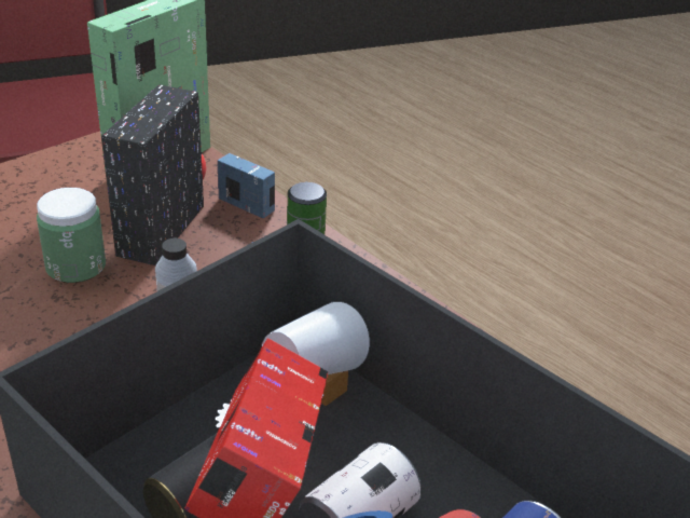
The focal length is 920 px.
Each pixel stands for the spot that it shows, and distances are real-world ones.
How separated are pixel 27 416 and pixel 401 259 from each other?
2.015 m

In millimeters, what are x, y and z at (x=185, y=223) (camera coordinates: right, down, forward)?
(-237, -52, 1369)

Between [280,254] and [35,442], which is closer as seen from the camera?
[35,442]

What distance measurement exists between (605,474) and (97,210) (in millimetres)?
732

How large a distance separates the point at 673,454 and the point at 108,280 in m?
0.773

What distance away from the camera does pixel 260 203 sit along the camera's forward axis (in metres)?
1.392

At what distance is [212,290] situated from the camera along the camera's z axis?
1.037 m

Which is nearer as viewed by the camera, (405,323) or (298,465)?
(298,465)

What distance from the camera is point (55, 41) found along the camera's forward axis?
2.567m

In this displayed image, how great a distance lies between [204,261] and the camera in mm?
1310

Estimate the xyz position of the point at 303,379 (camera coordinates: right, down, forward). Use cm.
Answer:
(-4.0, 11.7, 89.0)

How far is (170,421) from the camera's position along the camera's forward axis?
1056mm

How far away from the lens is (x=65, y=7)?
2.522 m

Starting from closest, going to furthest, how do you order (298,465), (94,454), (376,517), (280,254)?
(298,465) < (376,517) < (94,454) < (280,254)

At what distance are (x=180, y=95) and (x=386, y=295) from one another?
46.9 centimetres

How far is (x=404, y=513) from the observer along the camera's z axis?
3.177ft

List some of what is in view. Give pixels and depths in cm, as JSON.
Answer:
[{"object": "jar", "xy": [70, 234], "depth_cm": 120.3}, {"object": "box", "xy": [262, 439], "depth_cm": 76.8}]

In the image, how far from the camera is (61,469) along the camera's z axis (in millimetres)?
826
